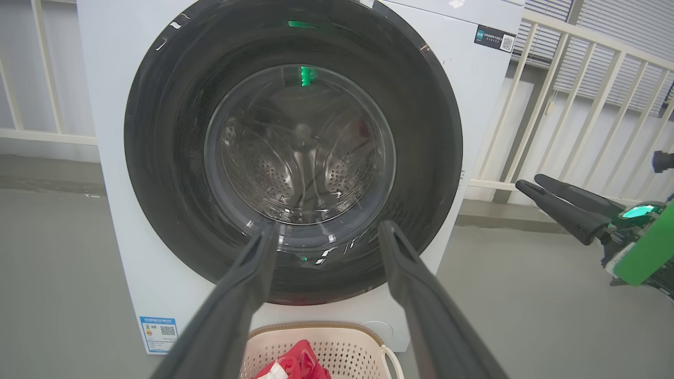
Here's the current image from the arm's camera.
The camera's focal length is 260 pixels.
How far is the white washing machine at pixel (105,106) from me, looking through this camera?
Maybe 13.1 inches.

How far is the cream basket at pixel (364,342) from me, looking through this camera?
Maybe 20.0 inches.

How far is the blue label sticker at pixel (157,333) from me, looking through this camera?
Maybe 19.3 inches.

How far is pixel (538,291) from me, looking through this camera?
Maybe 34.9 inches.

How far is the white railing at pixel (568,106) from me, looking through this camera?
Maybe 51.7 inches.

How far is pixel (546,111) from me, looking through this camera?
Maybe 53.5 inches.

